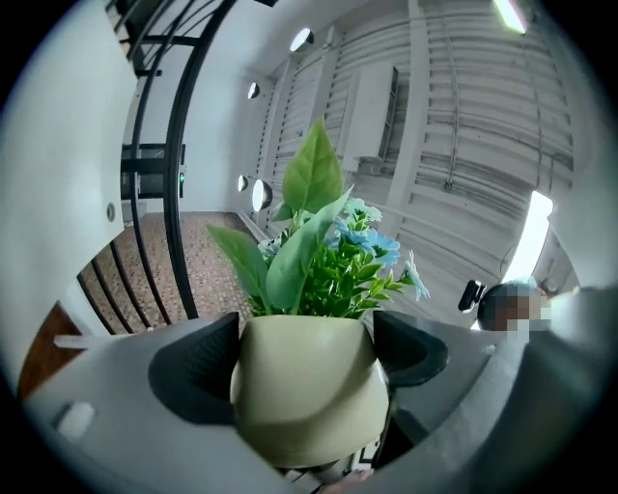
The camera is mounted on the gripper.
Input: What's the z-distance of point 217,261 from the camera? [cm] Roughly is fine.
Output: 248 centimetres
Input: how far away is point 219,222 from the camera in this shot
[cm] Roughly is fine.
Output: 441 centimetres
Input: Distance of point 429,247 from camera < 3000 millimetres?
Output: Yes
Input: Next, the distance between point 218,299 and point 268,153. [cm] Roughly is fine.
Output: 415 centimetres
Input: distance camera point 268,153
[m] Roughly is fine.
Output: 3.95 metres
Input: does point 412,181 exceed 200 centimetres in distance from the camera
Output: No
